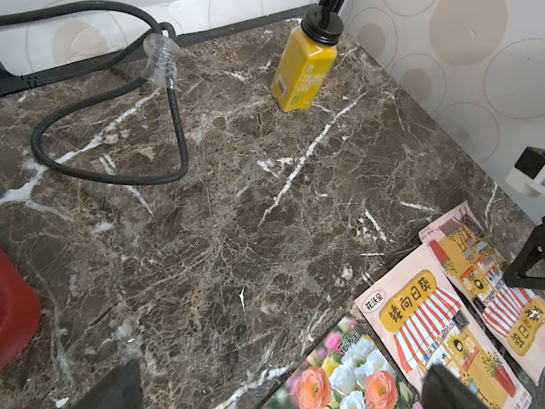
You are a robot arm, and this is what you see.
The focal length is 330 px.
In the approach direction, what's the distance between the fingertips and the flower packet at pixel (525, 323)?
Answer:
about 21.0 cm
In the image seen by the wrist camera, must the arm shift upward or downward to aim at the yellow bottle?
Answer:
up
Identify whether the yellow bottle is left or right of the gripper in the image.
Answer:
right
The flower packet at pixel (525, 323) on the left side of the tool? Answer yes or no.
Answer:
no
